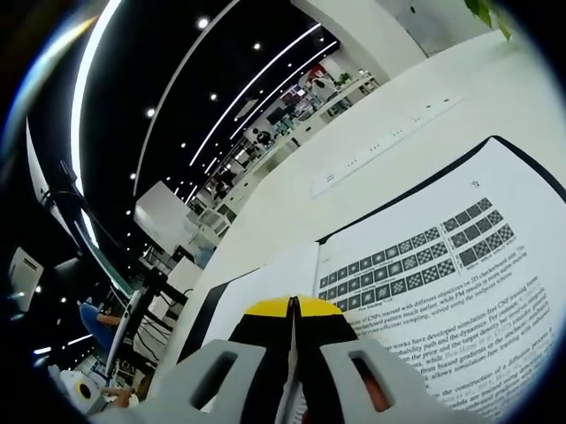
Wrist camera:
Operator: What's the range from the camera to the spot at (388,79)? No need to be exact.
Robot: 167 centimeters
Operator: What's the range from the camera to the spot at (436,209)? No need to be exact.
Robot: 10 centimeters
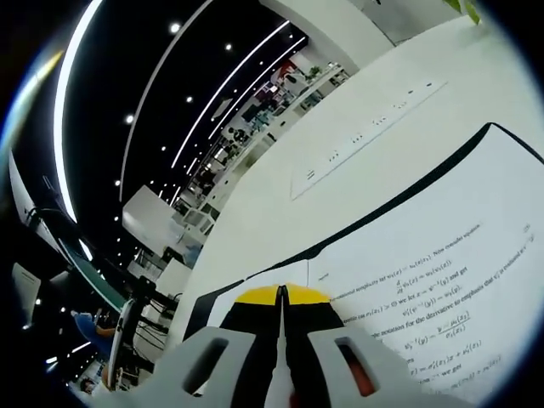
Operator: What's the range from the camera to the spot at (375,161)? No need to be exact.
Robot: 17 centimeters
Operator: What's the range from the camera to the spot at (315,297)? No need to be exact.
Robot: 9 centimeters
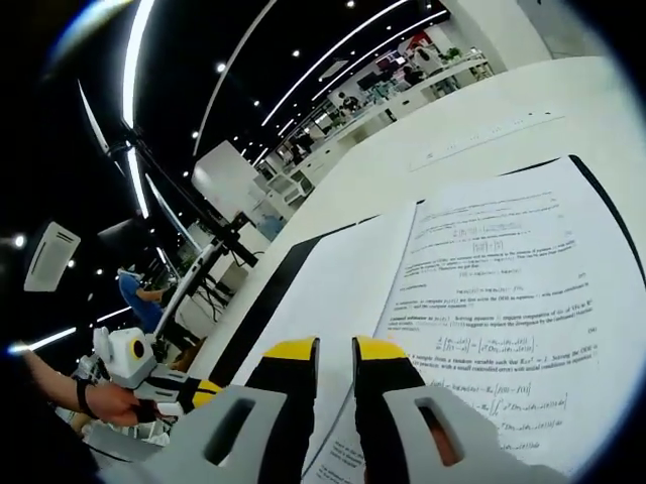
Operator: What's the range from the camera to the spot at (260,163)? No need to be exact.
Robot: 507 centimeters
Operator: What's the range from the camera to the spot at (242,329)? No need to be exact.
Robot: 32 centimeters
